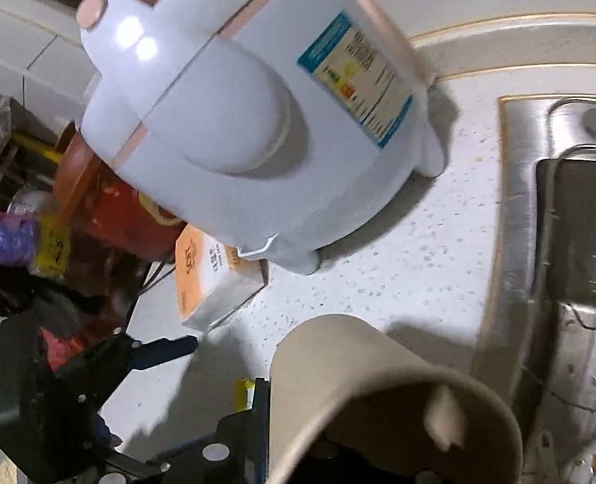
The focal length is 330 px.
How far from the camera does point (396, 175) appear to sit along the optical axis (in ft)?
0.621

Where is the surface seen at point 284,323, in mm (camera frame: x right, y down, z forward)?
(-10, 63, 251)

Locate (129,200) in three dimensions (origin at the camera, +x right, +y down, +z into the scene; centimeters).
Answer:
(-19.0, -5.4, 34.3)

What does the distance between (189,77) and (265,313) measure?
20.0 cm

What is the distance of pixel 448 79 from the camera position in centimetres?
25.8

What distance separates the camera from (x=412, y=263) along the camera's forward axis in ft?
0.667

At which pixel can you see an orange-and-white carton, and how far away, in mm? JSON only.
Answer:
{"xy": [214, 278], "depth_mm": 271}

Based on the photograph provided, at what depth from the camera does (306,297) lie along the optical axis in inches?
9.85

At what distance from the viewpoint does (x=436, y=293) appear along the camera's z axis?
0.182 metres

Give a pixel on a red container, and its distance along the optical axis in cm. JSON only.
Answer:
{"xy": [117, 213], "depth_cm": 34.8}

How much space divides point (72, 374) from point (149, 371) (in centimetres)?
19.7

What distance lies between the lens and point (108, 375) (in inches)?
7.86

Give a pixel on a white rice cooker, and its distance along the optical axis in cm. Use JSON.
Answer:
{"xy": [257, 116], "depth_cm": 13.6}

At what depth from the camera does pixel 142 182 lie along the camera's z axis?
0.179 meters

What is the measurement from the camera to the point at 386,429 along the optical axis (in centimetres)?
11.4

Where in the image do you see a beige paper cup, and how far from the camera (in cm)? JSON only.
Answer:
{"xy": [381, 434], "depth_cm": 11.4}

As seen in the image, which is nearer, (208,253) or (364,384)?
(364,384)

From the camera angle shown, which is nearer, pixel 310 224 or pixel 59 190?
pixel 310 224

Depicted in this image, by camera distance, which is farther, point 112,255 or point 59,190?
point 112,255

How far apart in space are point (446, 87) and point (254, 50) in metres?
0.209

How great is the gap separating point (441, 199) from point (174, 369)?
0.313 metres
